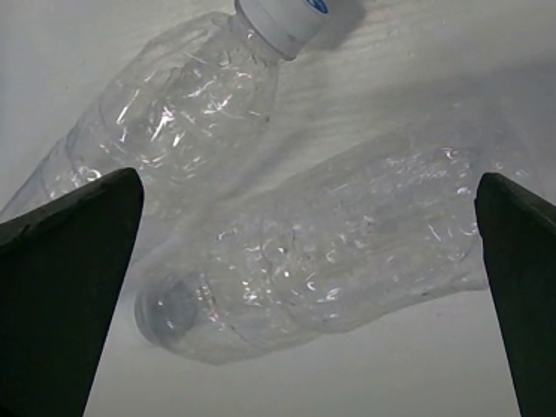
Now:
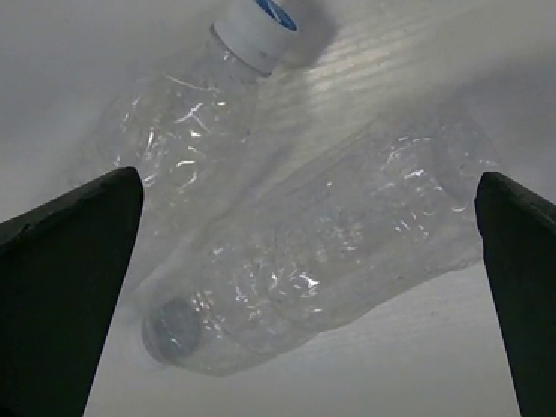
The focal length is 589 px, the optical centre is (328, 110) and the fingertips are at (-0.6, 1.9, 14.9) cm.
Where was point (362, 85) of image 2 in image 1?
[389, 74]
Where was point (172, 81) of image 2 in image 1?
[186, 55]
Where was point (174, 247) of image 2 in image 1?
[174, 226]
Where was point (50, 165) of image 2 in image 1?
[45, 129]
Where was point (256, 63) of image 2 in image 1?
[282, 46]
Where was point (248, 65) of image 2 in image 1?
[273, 46]
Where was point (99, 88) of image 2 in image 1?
[105, 54]
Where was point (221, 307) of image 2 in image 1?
[226, 299]
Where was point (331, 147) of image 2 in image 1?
[353, 140]
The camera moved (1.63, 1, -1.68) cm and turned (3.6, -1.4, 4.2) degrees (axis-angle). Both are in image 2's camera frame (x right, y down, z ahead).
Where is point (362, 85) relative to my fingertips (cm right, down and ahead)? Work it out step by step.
Same point in image 1: (389, 74)
Lens distortion: small
With the camera's turn undone = (389, 74) rotated by (-3.6, 1.4, -4.2) degrees = (402, 106)
Disparity in x = 402 - 362 = 40 px
Pixels from centre = 402 - 328 = 74 px
Depth = (focal length × move right - pixels from centre × move ahead) / disparity = (589 × 1.63 - 74 × (-1.68)) / 40 = (960.07 - (-124.32)) / 40 = 1084.39 / 40 = 27.1 cm
Right of the camera = (x - centre x) × depth / focal length = (362 - 328) × 27.1 / 589 = 1.6 cm
Down from the camera = (y - centre y) × depth / focal length = (85 - 110) × 27.1 / 589 = -1.2 cm
Offset = (right, down, depth) - fingertips = (1.6, -1.2, 27.1) - (-0.6, 1.9, 14.9) = (2.2, -3.1, 12.2) cm
Between the fingers? no
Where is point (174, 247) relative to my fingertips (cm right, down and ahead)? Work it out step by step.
Same point in image 1: (174, 226)
Lens distortion: small
With the camera's turn undone = (174, 226) rotated by (-3.6, 1.4, -4.2) degrees = (197, 275)
Disparity in y = 275 - 247 = 28 px
Pixels from centre = 275 - 110 = 165 px
Depth = (focal length × move down - pixels from centre × move ahead) / disparity = (589 × 1 - 165 × (-1.68)) / 28 = (589 - (-277.2)) / 28 = 866.2 / 28 = 30.9 cm
Right of the camera = (x - centre x) × depth / focal length = (174 - 328) × 30.9 / 589 = -8.1 cm
Down from the camera = (y - centre y) × depth / focal length = (247 - 110) × 30.9 / 589 = 7.2 cm
Offset = (right, down, depth) - fingertips = (-8.1, 7.2, 30.9) - (-0.6, 1.9, 14.9) = (-7.5, 5.3, 16.0) cm
Between the fingers? no
